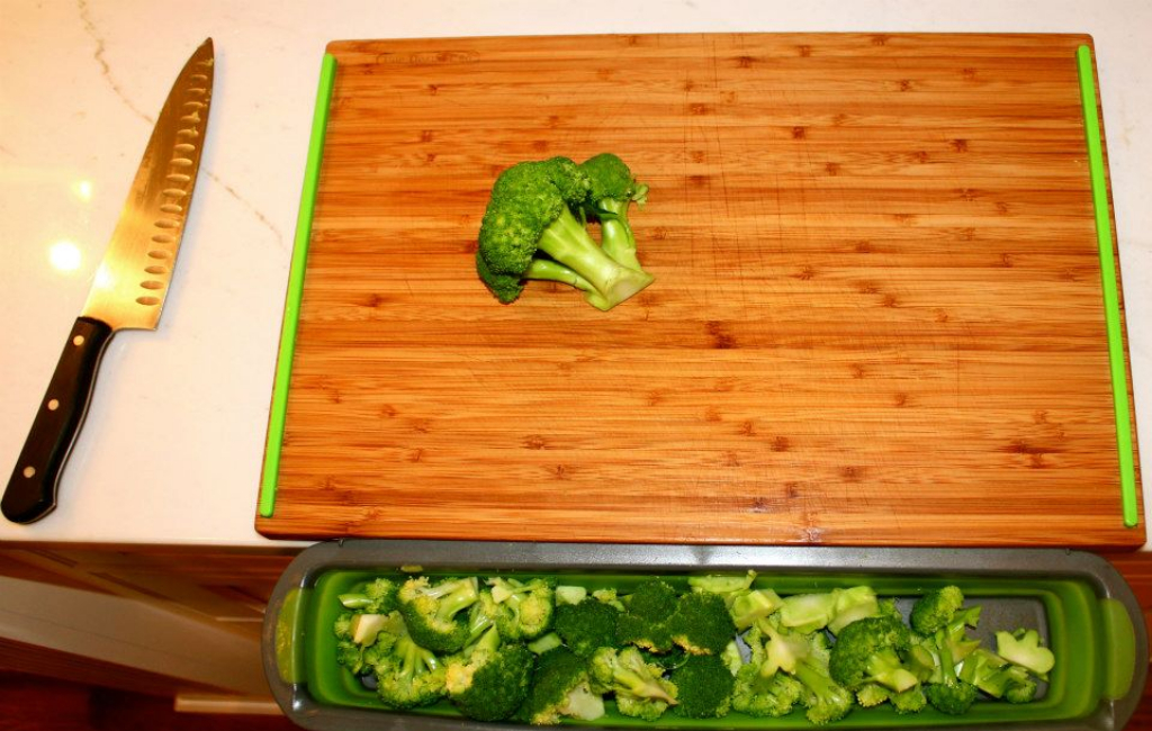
| gripper opening for the broccoli floret located at (x=547, y=232) | 11 cm |
| the broccoli stem located at (x=590, y=261) length | 7 cm |
| estimated 3D distance, the broccoli stem located at (x=590, y=261) to the green silicone edge of cutting board located at (x=1107, y=285) | 33 cm |
| the green silicone edge of cutting board located at (x=1107, y=285) width across | 1 cm |
| the green silicone edge of cutting board located at (x=1107, y=285) major axis length | 30 cm |
| range to the broccoli stem located at (x=590, y=261) | 75 cm |
